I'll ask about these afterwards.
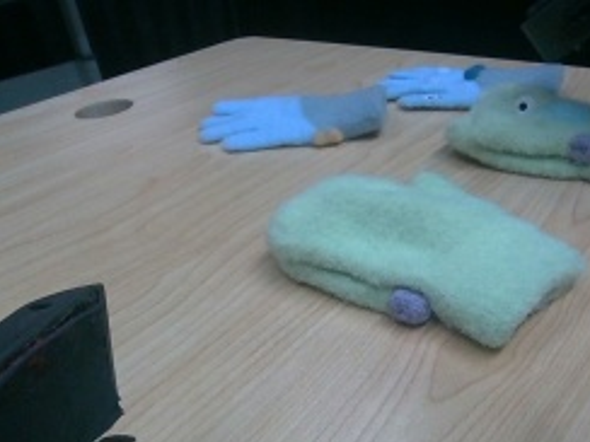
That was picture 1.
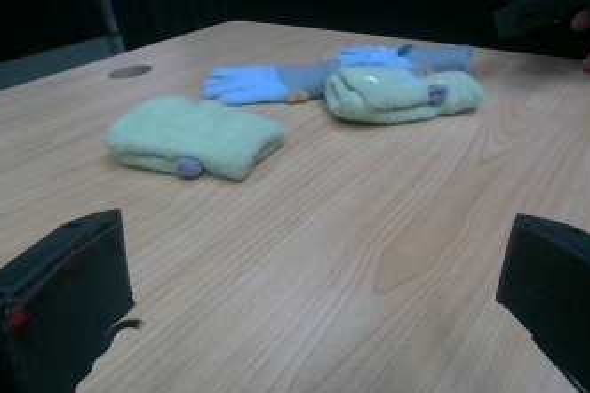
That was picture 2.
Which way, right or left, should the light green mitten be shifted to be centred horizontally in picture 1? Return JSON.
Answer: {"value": "left"}
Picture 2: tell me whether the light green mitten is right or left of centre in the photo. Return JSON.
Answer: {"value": "left"}
